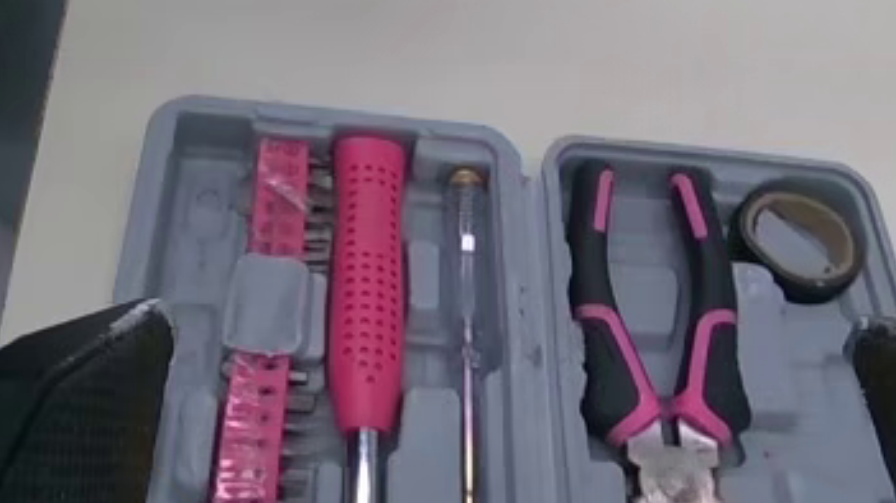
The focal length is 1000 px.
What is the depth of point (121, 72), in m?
0.356
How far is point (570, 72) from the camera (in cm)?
38.2
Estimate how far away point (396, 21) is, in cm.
38.5
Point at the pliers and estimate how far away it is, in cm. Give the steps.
Location: (672, 442)
Endpoints: (583, 411), (746, 395)
Size in pixels = √((746 − 583)² + (411 − 395)²) = 164 px
Actual size ≈ 4.8 cm
Distance = focal length × actual size / size in pixels = 1000 × 4.8 / 164 = 29.3 cm
